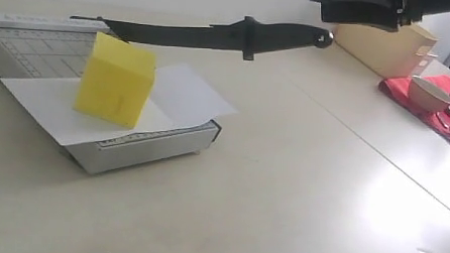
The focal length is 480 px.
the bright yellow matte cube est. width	0.06 m
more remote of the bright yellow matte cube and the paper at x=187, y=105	the paper
